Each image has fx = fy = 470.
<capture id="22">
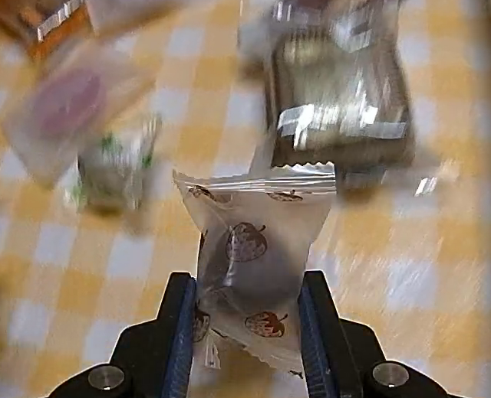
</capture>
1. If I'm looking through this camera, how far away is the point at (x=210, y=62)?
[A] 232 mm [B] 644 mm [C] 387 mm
[A]
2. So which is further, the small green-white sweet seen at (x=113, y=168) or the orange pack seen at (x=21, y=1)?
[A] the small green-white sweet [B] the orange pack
[B]
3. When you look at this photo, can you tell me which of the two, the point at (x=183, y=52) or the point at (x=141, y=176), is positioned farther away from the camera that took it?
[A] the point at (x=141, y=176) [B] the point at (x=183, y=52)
[B]
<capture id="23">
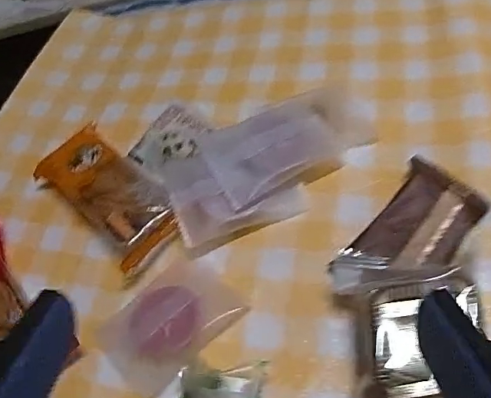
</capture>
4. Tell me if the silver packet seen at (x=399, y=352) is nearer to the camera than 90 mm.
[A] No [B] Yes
[A]
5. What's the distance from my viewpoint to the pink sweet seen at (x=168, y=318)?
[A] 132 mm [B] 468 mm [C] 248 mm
[C]
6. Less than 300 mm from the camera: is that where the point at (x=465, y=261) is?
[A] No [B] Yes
[B]
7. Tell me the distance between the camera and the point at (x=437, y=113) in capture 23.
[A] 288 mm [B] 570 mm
[A]
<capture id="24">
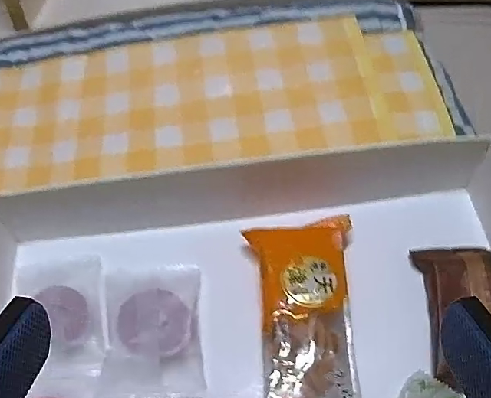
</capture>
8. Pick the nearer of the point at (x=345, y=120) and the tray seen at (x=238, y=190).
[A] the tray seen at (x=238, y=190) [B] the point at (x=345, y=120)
[A]
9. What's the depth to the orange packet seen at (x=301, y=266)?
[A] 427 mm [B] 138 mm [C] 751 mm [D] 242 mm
[D]
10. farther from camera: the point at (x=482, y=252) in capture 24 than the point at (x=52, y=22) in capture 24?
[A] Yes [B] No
[B]
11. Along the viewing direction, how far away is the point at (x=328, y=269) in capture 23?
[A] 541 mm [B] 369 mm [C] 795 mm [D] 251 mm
[D]
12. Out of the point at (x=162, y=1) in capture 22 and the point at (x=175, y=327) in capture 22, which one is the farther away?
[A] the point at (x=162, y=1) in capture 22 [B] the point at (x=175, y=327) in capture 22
[A]
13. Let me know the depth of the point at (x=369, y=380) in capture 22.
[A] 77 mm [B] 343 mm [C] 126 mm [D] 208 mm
[A]
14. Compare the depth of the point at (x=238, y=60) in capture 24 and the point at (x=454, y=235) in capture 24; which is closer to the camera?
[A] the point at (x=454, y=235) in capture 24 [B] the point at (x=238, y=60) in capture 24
[A]
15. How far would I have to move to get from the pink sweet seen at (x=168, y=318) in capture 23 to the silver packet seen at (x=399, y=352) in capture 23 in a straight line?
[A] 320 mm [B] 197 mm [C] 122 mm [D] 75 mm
[C]
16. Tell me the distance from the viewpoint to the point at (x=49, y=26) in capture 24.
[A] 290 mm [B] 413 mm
[B]
